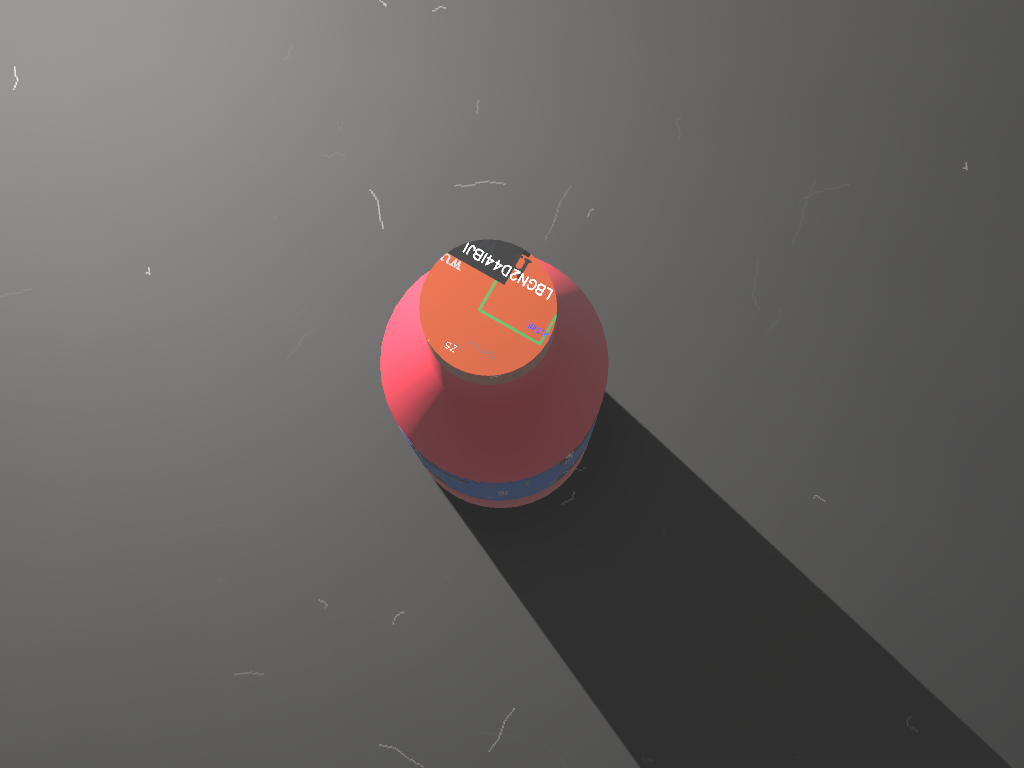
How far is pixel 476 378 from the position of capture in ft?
1.469

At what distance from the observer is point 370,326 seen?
0.676 meters

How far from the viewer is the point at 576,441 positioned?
0.533 meters

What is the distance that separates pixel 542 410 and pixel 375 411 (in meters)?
0.175

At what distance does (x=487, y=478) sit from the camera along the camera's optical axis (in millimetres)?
539

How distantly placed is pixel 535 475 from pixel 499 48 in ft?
0.630

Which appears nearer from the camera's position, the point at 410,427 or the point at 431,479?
the point at 410,427

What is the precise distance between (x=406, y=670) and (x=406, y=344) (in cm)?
18.2

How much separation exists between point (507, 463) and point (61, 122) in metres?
0.245

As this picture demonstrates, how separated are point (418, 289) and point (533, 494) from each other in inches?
4.74

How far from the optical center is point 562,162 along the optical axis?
68.2cm

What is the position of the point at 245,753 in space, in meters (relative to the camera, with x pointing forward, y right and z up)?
(0.660, -0.086, -0.119)

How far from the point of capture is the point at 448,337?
0.442 meters

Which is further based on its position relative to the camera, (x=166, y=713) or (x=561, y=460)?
(x=166, y=713)

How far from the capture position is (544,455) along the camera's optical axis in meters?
0.527

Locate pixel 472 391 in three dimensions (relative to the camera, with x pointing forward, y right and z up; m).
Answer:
(0.475, -0.009, -0.002)

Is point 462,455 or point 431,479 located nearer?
point 462,455

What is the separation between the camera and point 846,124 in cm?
68.3

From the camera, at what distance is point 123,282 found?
0.679 metres

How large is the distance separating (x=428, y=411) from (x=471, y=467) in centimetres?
2.4

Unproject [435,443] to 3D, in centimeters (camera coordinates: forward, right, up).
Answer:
(52.4, -2.0, -1.5)
